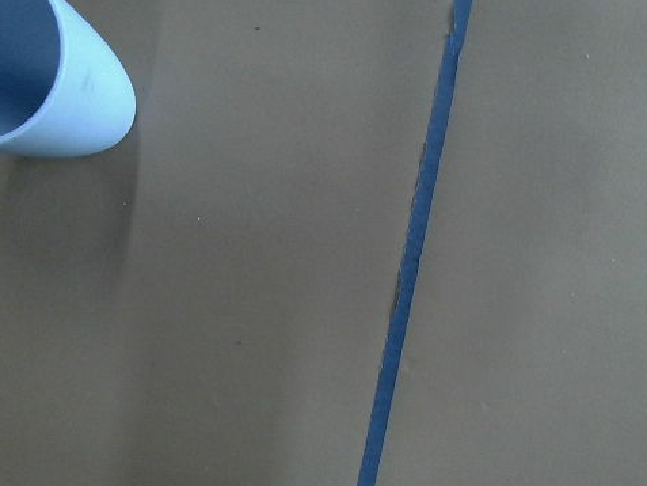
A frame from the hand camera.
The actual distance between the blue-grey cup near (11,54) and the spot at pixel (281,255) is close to 0.17 meters.
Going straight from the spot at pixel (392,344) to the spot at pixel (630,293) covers 0.13 meters.
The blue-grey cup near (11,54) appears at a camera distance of 0.33 meters.
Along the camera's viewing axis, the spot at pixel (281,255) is 0.35 meters out.
